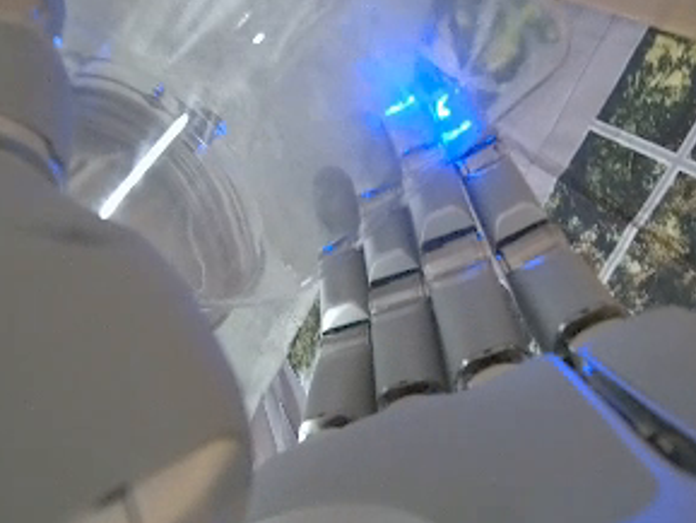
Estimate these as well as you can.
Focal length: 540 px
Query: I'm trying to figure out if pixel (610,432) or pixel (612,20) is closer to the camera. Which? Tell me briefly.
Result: Comparing how far pixel (610,432) and pixel (612,20) are from the camera, the nearer is pixel (610,432).
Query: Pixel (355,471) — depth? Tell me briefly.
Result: From the viewpoint of this photo, pixel (355,471) is 0.066 m away.
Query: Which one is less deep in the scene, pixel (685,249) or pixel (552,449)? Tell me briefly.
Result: Pixel (685,249) and pixel (552,449) differ in depth, and the closer of them is pixel (552,449).
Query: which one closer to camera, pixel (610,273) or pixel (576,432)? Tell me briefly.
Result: Checking pixel (610,273) against pixel (576,432), the one with less depth is pixel (576,432).
